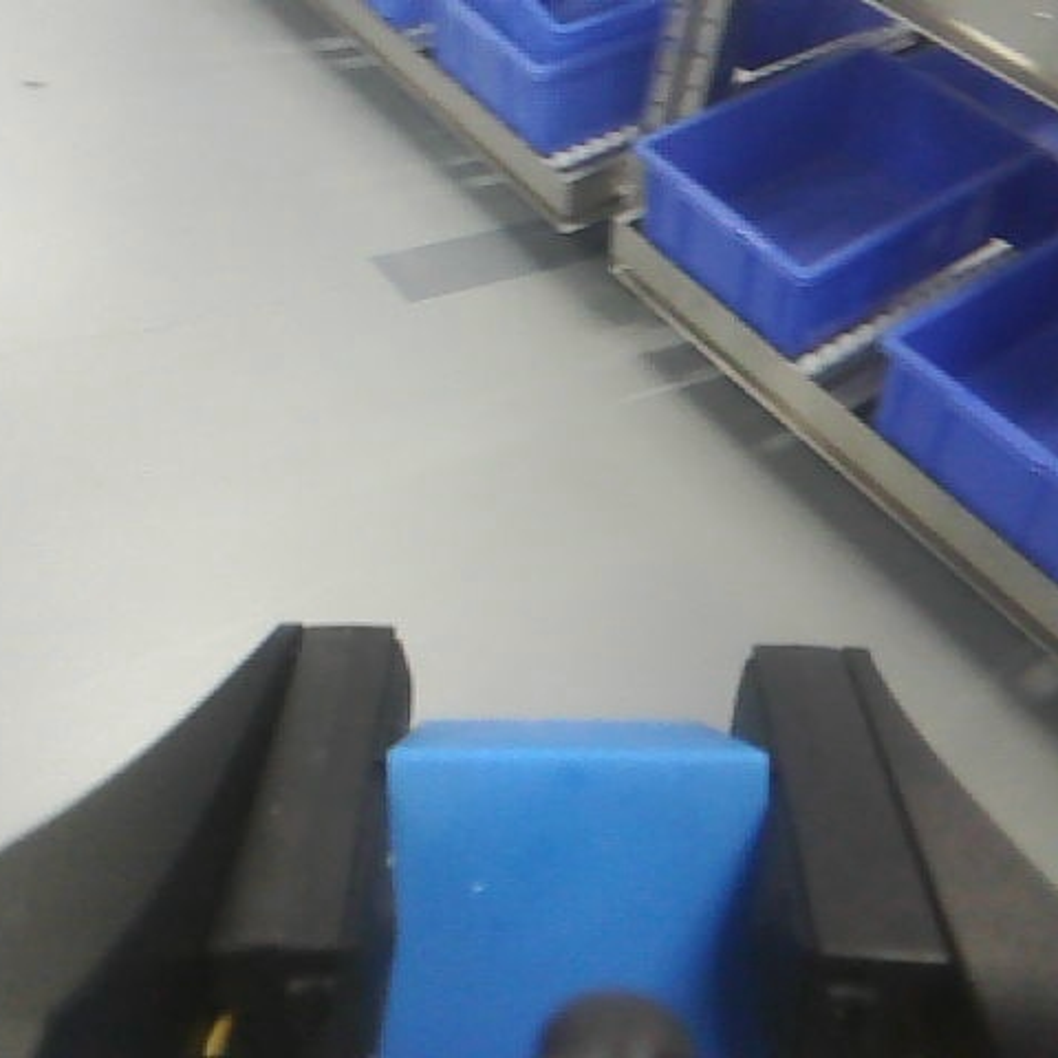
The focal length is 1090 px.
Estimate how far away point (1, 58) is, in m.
2.09
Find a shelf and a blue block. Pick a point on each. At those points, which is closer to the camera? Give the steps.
Shelf: at (900, 474), depth: about 139.1 cm
Blue block: at (576, 882), depth: about 10.7 cm
Depths: 10.7 < 139.1
Closer to the camera: blue block
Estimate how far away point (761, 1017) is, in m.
0.10
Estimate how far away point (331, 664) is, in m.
0.12
